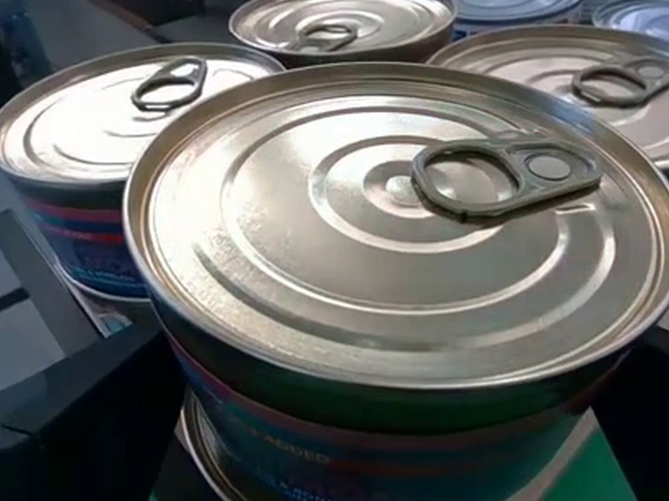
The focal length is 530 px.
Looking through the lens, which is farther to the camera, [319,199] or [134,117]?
[134,117]

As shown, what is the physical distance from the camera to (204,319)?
0.244ft

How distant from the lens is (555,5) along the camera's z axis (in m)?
0.239

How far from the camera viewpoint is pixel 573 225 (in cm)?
8.9

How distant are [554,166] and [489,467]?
5.4 centimetres

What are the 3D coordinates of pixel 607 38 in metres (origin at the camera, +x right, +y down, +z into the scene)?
(0.088, -0.068, 0.166)

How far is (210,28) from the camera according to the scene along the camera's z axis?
314.5 cm

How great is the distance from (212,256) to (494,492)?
6.1cm

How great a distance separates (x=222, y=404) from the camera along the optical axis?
84 millimetres

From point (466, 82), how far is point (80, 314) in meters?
0.133

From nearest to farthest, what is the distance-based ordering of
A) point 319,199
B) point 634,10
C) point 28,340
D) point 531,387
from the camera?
1. point 531,387
2. point 319,199
3. point 634,10
4. point 28,340

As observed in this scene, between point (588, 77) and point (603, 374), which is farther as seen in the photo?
point (588, 77)

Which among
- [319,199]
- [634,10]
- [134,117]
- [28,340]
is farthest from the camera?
[28,340]

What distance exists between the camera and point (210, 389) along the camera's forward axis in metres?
0.083

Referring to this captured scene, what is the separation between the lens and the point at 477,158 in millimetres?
101

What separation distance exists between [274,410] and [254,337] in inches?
0.48

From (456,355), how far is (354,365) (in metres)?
0.014

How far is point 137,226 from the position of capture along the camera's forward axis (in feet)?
0.285

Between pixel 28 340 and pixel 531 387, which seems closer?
pixel 531 387

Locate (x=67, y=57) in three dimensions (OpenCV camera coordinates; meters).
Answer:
(-1.520, -1.098, 2.965)

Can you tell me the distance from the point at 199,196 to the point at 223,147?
0.047 feet

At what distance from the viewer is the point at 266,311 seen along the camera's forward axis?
0.077 metres

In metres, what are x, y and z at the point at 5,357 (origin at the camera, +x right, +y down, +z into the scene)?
(-0.929, 0.301, 1.489)
